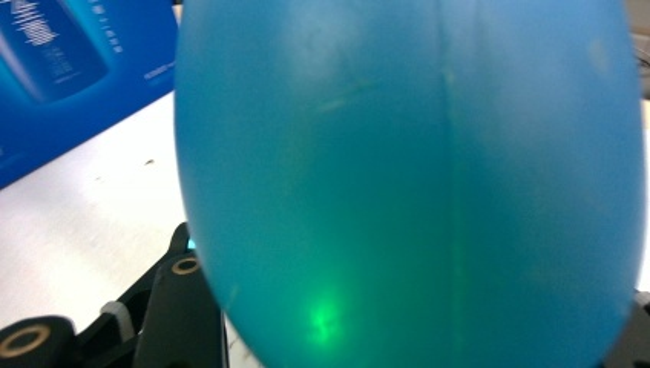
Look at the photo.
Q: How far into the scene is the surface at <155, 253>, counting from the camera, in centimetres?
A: 22.5 cm
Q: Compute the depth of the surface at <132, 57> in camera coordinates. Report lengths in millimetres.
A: 322 mm
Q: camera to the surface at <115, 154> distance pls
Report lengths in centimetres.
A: 30.1 cm
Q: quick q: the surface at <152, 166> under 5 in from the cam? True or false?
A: false
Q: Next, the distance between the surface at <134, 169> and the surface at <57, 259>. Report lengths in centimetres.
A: 9.0 cm
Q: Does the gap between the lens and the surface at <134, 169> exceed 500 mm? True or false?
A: false
